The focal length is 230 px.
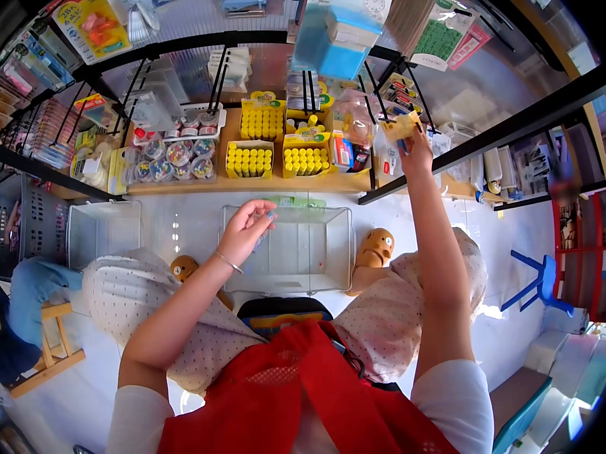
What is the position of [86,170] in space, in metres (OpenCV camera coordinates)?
(-0.687, -0.185, 0.487)

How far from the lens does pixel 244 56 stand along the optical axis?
374mm

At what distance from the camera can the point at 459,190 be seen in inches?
30.61

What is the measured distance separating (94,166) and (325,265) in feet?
2.76

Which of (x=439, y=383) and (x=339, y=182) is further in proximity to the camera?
(x=339, y=182)

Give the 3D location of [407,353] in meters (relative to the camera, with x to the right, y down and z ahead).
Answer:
(0.199, 0.234, 0.359)

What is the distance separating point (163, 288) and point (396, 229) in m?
0.77

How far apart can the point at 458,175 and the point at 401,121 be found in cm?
55.8

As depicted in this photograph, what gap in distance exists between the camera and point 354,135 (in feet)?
1.45

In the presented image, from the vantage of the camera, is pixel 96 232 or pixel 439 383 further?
pixel 96 232

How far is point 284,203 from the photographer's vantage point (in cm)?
72.4

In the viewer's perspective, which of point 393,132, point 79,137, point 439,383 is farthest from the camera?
point 79,137

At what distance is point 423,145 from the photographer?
382 millimetres

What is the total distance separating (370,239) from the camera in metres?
0.77

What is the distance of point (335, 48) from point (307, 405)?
36.1 cm

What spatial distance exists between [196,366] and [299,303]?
0.36m

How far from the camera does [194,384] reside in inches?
13.27

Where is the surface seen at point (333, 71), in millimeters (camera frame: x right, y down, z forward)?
(34, -158, 199)

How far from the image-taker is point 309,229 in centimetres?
77.9

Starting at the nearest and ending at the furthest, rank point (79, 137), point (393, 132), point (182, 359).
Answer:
point (182, 359) < point (393, 132) < point (79, 137)

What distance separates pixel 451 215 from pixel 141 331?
114.1 cm

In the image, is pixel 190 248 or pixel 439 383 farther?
pixel 190 248

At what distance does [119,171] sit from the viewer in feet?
1.87
